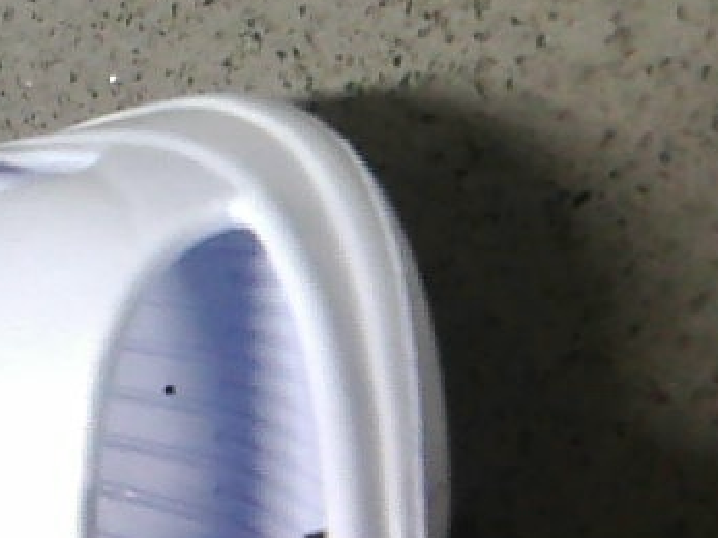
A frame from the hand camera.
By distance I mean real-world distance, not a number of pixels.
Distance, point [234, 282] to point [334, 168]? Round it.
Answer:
0.03 metres.
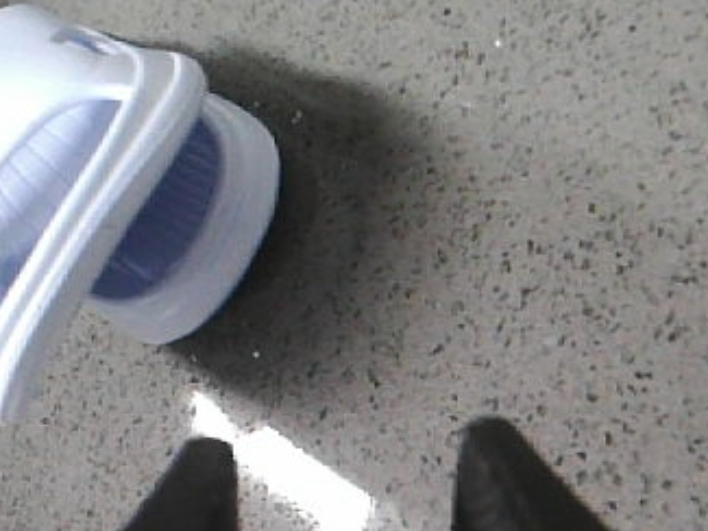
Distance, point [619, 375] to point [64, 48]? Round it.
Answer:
0.17 metres.
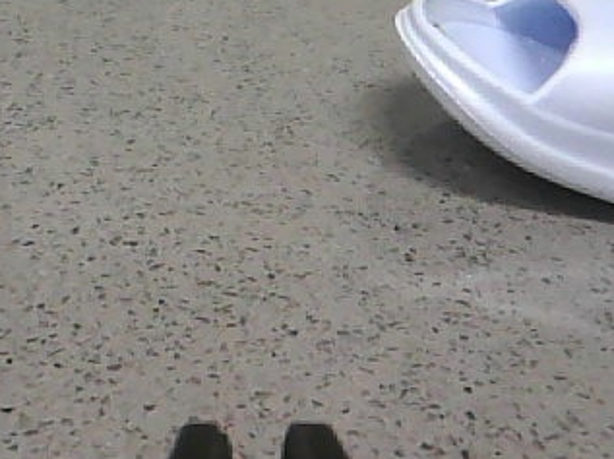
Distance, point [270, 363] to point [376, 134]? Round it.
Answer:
0.12 metres.
